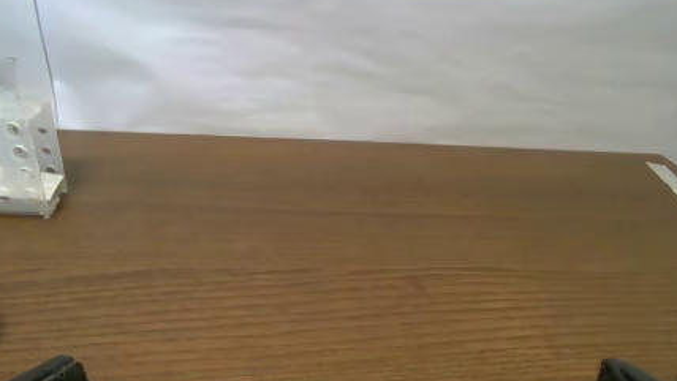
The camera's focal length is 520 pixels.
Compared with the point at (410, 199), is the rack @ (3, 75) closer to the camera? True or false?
true
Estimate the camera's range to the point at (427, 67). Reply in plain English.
From the lens, the point at (427, 67) is about 618 millimeters away.
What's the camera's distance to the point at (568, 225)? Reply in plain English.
From where the picture was taken, the point at (568, 225) is about 521 millimeters away.
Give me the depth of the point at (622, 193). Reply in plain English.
The z-distance from the camera to the point at (622, 193) is 598 millimeters.
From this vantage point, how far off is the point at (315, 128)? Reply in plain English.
The camera is separated from the point at (315, 128) by 638 millimeters.
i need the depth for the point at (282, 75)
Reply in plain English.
The picture puts the point at (282, 75) at a depth of 601 millimeters.
